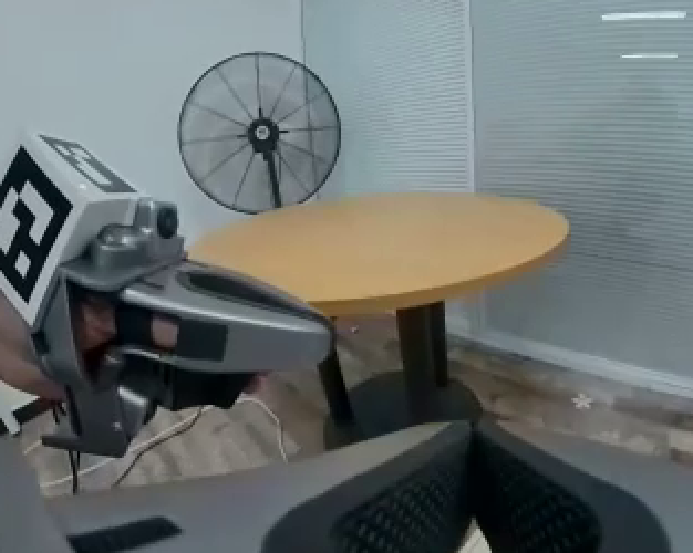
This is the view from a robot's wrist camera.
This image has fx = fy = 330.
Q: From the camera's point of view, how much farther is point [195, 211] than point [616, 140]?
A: Approximately 0.99 m
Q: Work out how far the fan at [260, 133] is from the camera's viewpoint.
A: Approximately 1.62 m
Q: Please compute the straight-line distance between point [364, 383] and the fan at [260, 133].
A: Approximately 1.25 m
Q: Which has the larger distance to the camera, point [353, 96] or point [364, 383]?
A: Point [353, 96]
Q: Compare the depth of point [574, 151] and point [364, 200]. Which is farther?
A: Point [364, 200]
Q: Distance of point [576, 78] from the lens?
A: Approximately 0.81 m
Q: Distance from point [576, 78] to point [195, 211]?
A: Approximately 1.81 m
